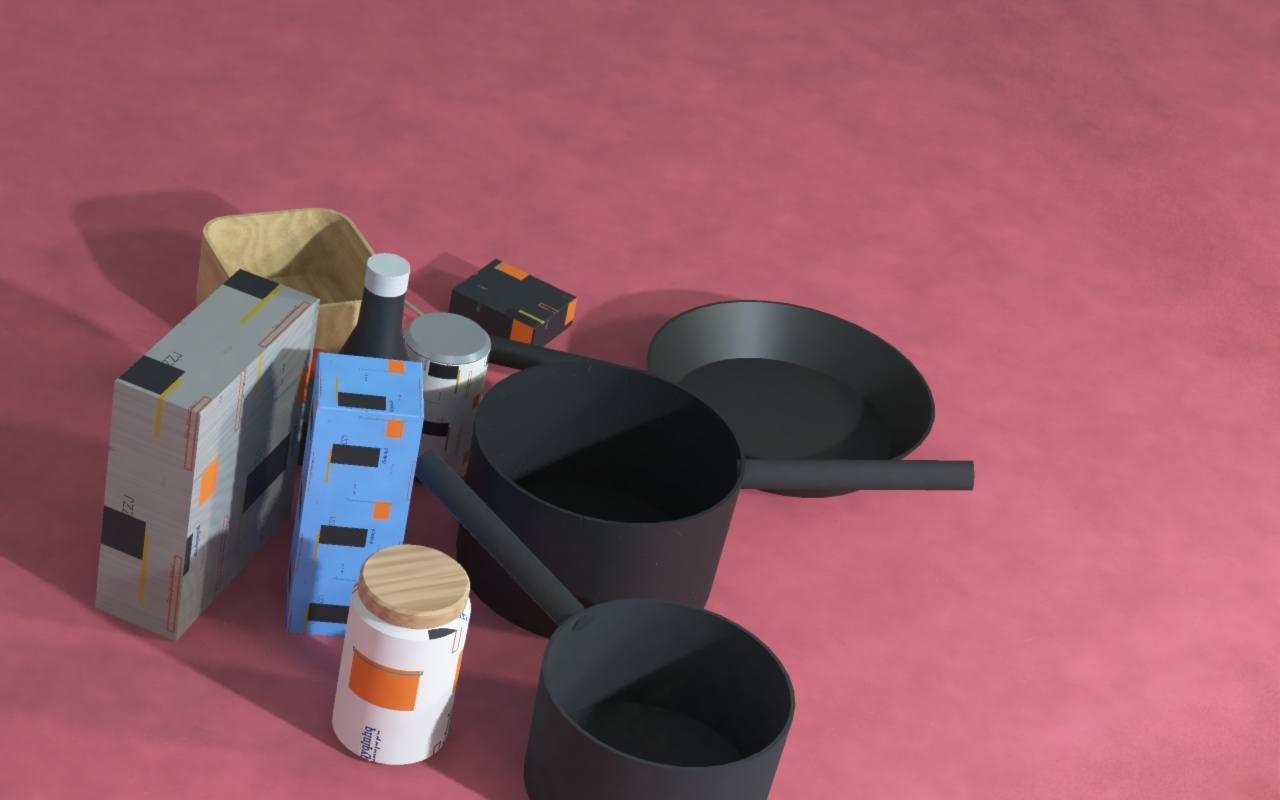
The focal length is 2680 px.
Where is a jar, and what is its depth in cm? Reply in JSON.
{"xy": [401, 654], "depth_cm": 172.8}
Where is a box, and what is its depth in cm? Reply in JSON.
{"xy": [351, 482], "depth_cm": 180.9}
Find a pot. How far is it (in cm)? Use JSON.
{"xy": [636, 685], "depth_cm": 187.1}
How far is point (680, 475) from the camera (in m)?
2.045
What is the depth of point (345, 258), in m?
2.231
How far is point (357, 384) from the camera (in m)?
1.800
